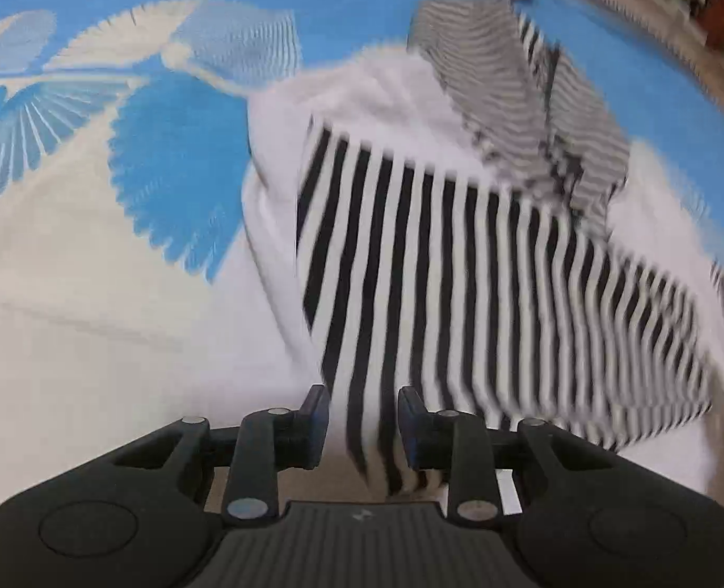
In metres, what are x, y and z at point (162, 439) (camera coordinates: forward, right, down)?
(0.080, -0.048, 0.035)

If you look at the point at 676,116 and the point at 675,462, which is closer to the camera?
the point at 675,462

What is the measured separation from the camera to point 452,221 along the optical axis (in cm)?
24.5

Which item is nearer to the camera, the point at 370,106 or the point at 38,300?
the point at 38,300

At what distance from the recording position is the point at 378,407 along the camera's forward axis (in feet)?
0.625

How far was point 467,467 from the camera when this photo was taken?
0.240 feet

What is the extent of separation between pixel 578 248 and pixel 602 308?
0.049 meters

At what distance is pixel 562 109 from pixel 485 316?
0.247 meters

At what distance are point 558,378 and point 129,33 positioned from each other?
458 millimetres

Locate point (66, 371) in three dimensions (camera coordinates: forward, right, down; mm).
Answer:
(160, -155, 40)

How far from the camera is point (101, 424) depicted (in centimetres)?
15.6

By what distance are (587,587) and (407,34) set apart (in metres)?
0.423

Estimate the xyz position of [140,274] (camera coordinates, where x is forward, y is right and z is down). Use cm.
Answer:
(18.8, -12.0, -1.1)

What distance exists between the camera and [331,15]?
319 mm

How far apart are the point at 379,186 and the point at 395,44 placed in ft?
0.620

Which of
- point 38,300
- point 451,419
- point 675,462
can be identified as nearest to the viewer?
point 451,419

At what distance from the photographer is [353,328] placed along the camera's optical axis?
203 mm

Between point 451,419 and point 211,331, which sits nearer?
point 451,419

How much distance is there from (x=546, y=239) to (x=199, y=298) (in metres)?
0.230

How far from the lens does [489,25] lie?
0.336m

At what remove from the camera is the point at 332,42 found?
0.299m

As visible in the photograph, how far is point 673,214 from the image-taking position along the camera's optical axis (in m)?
0.332

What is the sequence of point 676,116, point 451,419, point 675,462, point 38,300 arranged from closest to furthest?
point 451,419 → point 38,300 → point 675,462 → point 676,116
